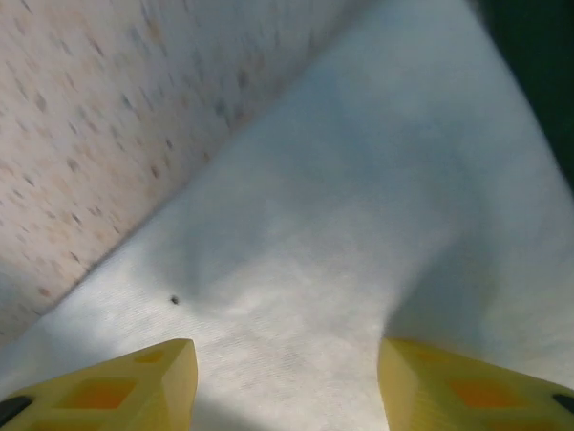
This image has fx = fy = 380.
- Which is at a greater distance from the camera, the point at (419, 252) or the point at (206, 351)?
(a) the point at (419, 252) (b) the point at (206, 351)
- b
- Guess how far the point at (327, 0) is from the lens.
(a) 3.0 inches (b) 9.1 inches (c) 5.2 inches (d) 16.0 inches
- a
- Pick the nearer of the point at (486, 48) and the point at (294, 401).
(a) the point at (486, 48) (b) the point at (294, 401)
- a
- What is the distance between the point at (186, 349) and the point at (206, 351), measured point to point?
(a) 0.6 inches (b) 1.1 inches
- b
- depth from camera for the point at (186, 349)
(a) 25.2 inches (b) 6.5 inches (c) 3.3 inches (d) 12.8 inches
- c
